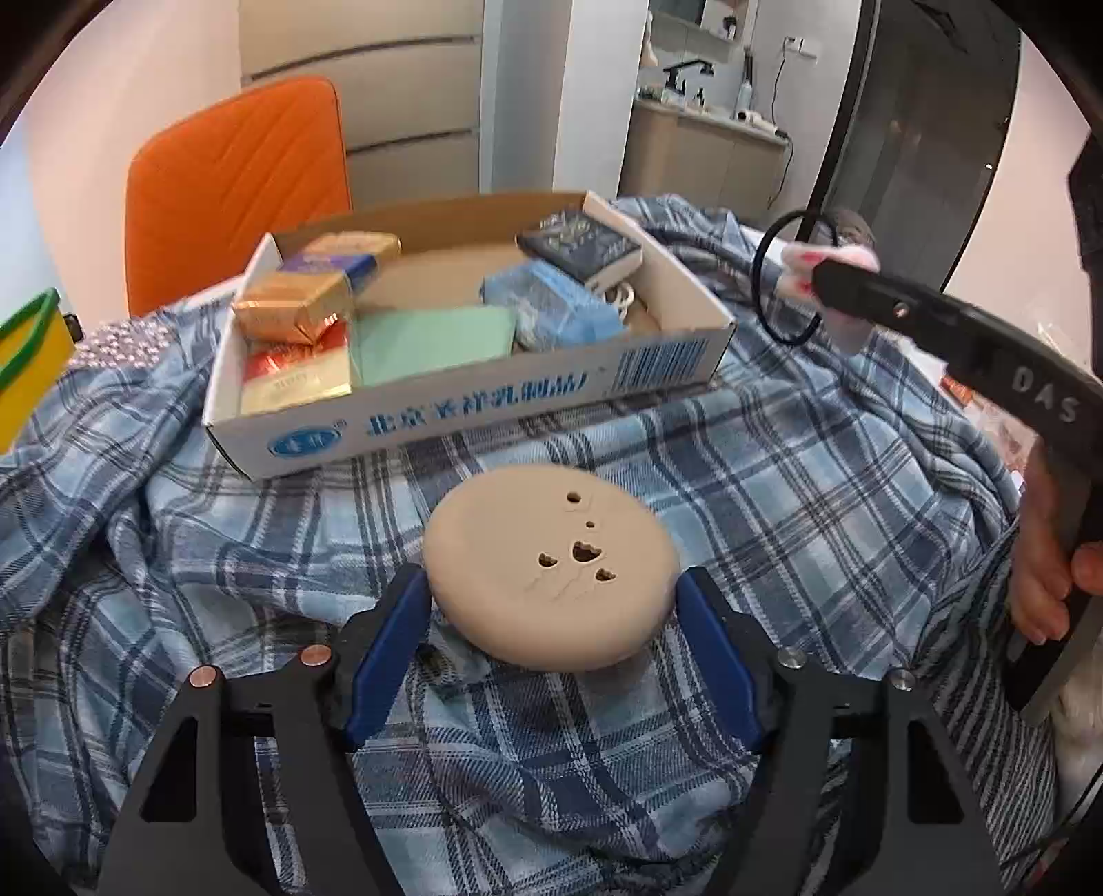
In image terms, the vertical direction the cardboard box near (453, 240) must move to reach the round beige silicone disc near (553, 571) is down.
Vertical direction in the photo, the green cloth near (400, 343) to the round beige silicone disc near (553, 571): down.
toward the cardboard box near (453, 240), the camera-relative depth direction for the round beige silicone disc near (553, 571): farther
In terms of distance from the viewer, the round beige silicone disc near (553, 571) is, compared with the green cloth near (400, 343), closer.
